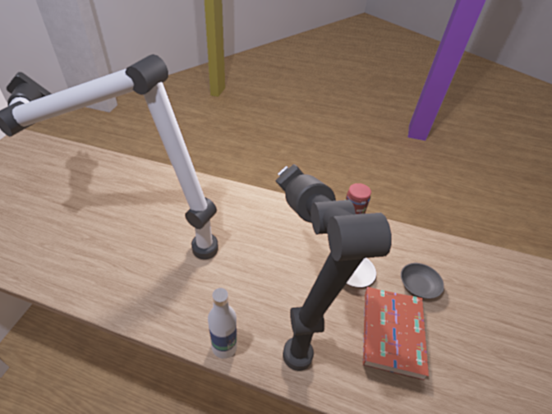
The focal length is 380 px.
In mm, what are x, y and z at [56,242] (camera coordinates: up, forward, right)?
(-104, 1039, -642)

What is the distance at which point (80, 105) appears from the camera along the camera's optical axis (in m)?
0.748

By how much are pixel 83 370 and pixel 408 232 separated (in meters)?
1.426

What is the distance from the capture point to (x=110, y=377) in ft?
5.043

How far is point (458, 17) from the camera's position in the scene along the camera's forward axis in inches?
89.14

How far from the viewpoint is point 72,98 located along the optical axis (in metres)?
0.736

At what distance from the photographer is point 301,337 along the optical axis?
759 mm

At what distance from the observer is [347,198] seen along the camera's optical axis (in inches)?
43.54

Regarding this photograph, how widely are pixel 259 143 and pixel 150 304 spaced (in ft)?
6.377

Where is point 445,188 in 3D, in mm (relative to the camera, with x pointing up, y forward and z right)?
(118, 2508, 1069)

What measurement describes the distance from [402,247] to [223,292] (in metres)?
0.616

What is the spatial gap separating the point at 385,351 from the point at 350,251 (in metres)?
0.552

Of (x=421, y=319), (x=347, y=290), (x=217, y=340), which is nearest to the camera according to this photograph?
(x=217, y=340)

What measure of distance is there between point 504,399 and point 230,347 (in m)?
0.593

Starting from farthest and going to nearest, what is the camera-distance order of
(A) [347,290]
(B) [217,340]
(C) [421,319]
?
1. (A) [347,290]
2. (C) [421,319]
3. (B) [217,340]

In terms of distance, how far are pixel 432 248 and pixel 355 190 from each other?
0.280 metres

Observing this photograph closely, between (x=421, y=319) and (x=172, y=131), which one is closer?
(x=172, y=131)

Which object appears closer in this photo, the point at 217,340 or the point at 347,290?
the point at 217,340

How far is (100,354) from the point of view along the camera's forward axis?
1.598 m

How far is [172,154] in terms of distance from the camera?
0.816m

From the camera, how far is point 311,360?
838 mm

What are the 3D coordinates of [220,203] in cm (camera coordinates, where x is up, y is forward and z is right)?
(1.2, 119.3, -18.0)
